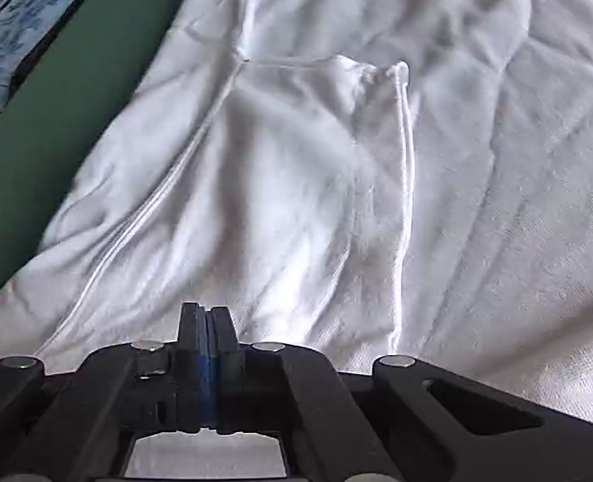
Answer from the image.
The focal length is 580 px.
The white T-shirt near [475, 101] closer than the spot at pixel [166, 182]? Answer in JSON. Answer: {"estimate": true}
From this vantage point, how far off is the spot at pixel [183, 177] in mm? Answer in JSON. Answer: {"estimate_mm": 304}
Estimate depth: the spot at pixel [122, 244]. Measure in mm. Answer in JSON. Answer: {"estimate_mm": 285}
What depth does the camera see the spot at pixel [521, 391] at in mm? Answer in JSON. Answer: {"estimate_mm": 175}
distance from the white T-shirt near [475, 101] to the spot at pixel [389, 394] in mm? Answer in JSON. Answer: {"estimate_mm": 190}
Quick one: the spot at pixel [514, 326] or the spot at pixel [389, 394], which is farther out from the camera? Answer in JSON. Answer: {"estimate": "spot at pixel [514, 326]"}
